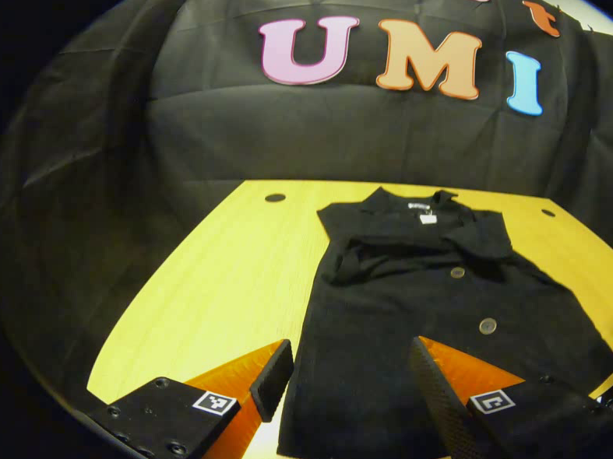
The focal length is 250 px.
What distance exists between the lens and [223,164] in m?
0.77

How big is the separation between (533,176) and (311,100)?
836mm

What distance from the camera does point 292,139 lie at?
27.84 inches

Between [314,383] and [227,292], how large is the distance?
0.18 m

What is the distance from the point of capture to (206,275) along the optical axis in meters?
0.34

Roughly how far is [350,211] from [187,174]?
63.7cm

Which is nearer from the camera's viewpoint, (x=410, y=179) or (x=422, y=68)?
(x=422, y=68)

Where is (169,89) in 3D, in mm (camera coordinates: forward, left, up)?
(635, 521, 553)

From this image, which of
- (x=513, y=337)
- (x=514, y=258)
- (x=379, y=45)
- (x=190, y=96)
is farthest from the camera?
(x=190, y=96)

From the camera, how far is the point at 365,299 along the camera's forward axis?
11.01 inches

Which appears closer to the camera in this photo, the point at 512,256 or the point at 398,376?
the point at 398,376

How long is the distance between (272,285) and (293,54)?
0.72 metres

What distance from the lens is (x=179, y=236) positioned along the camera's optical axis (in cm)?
92.5

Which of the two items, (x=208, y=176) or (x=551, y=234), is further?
(x=208, y=176)

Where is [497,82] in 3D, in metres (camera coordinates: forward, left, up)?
(0.457, -0.562, 0.543)

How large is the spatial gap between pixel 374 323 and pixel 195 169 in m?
0.80

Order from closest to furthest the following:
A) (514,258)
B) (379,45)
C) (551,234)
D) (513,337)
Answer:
(513,337) < (514,258) < (551,234) < (379,45)

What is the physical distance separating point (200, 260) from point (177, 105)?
0.67m

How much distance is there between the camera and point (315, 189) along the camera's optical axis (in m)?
0.67

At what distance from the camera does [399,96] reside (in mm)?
577

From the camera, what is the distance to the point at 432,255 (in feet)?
1.06

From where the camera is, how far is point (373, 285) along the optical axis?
302mm

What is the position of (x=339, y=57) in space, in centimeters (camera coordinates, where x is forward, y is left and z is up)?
(54.5, -6.4, 56.9)
